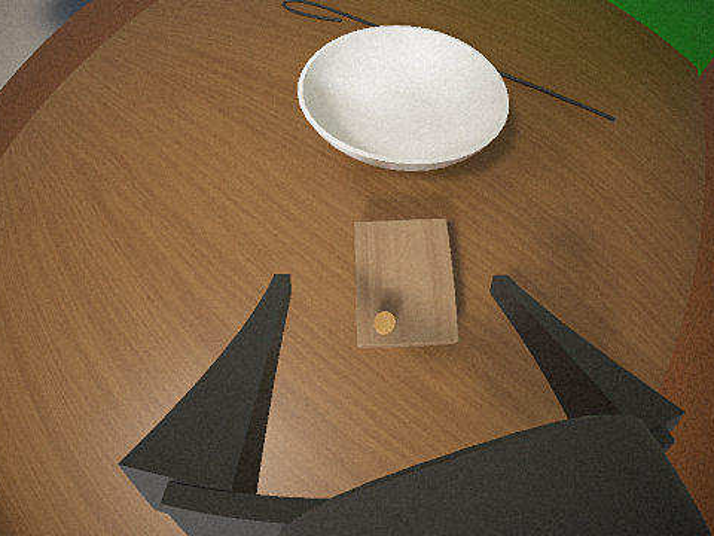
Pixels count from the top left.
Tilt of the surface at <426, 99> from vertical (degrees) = 87
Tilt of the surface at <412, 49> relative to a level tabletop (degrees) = 58
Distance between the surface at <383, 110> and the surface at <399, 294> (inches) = 5.6
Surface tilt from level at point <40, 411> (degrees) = 0
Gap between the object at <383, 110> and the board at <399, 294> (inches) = 1.1
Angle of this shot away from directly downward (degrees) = 18
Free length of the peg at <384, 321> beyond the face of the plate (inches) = 0.4
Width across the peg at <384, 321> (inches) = 0.4
